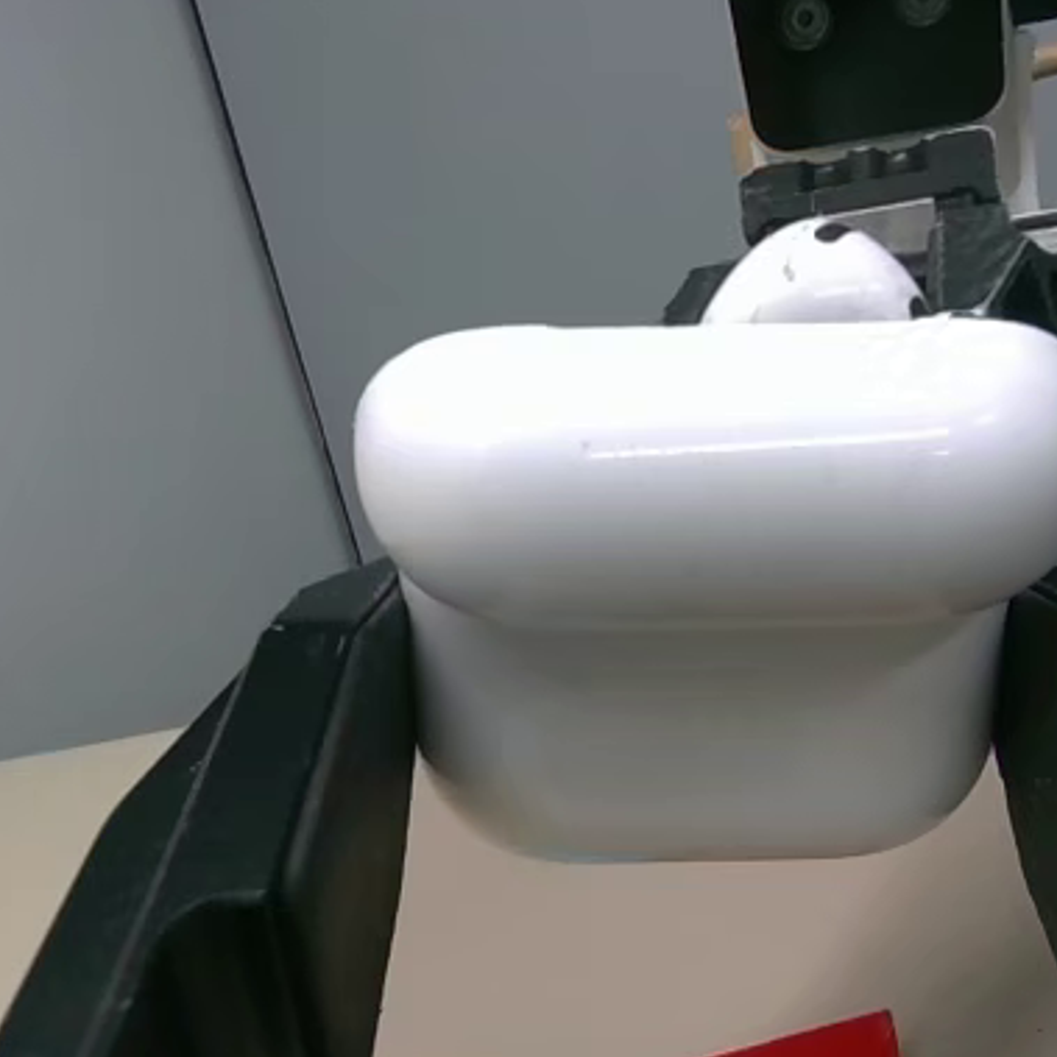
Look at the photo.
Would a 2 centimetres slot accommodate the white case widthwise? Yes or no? No.
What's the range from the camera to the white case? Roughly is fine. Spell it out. Seven centimetres.
